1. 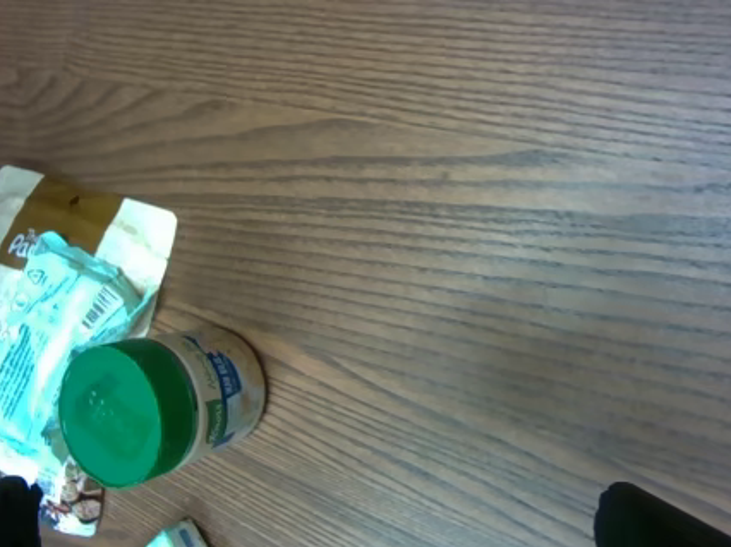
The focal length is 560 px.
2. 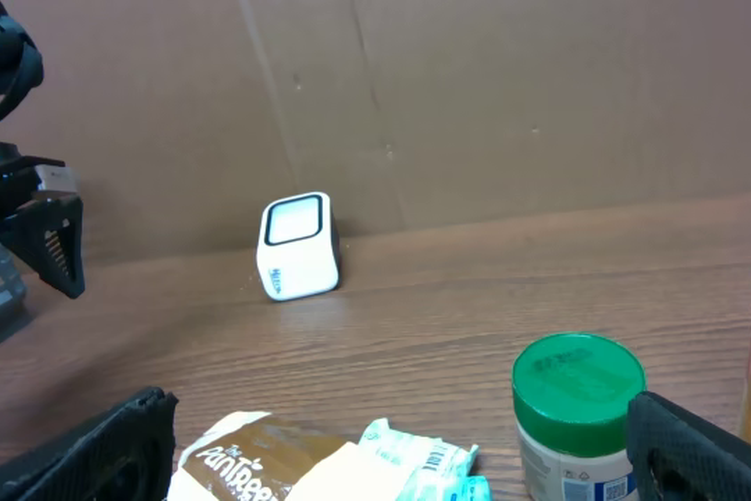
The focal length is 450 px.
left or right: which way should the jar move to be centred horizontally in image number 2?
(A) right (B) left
B

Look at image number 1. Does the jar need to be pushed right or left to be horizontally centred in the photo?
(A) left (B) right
B

